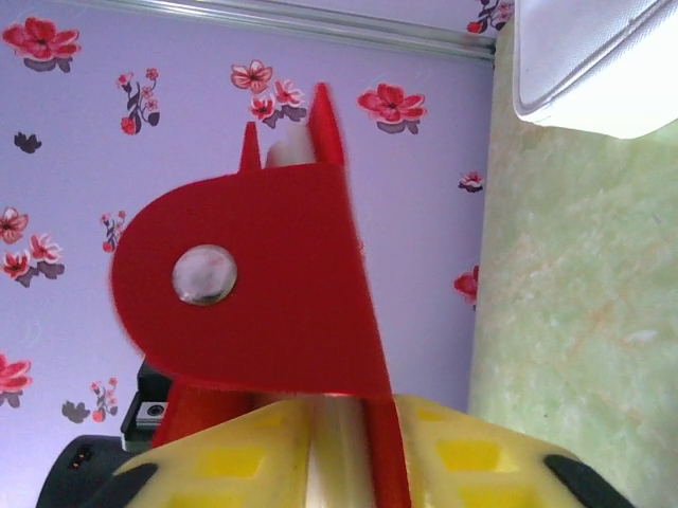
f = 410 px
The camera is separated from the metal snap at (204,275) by 3 in.
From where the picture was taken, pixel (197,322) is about 3 in away.
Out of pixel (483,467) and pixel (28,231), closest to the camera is pixel (483,467).
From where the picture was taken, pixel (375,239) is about 27 in away.
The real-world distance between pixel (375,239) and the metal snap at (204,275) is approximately 25 in.
